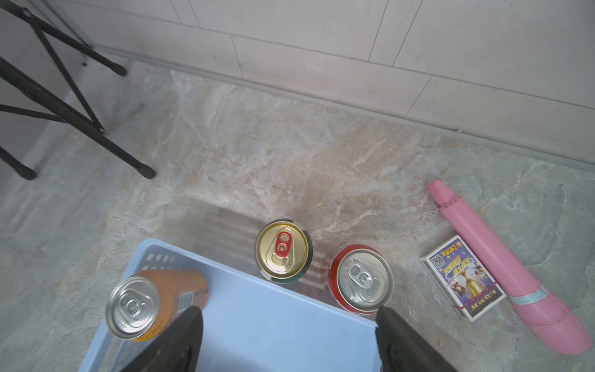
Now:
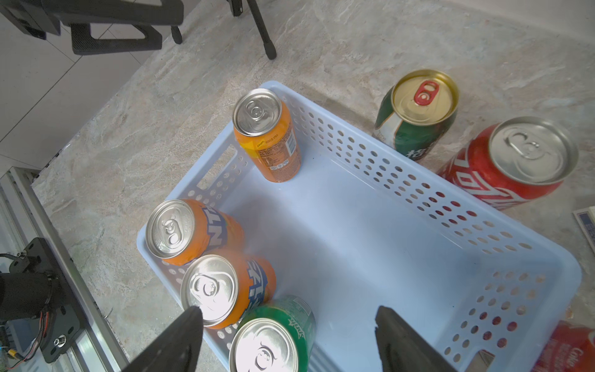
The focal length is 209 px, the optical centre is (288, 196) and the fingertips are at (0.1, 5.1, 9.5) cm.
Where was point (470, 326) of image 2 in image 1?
out of view
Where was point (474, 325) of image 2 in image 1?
out of view
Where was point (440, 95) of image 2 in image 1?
[294, 243]
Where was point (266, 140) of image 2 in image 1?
[151, 331]
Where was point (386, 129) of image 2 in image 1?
[265, 274]
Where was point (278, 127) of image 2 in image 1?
[162, 309]
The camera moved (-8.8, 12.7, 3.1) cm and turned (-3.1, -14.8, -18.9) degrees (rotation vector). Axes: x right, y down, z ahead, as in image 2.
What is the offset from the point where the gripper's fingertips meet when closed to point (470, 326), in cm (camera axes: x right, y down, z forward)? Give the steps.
Same point in image 1: out of view, so can't triangulate
Depth ≈ 19.8 cm
Right of the camera ≈ 17.4 cm
Down from the camera ≈ 11.5 cm
Offset = (right, down, depth) - fingertips = (17.4, 11.5, 19.8) - (0.1, 5.1, 9.5) = (17.3, 6.4, 10.3) cm
Between the fingers? no
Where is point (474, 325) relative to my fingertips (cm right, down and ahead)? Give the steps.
Same point in image 1: out of view, so can't triangulate
Depth ≈ 19.5 cm
Right of the camera ≈ 17.5 cm
Down from the camera ≈ 11.2 cm
Offset = (right, down, depth) - fingertips = (17.5, 11.2, 19.5) - (0.1, 5.1, 9.5) = (17.4, 6.1, 10.0) cm
Between the fingers? no
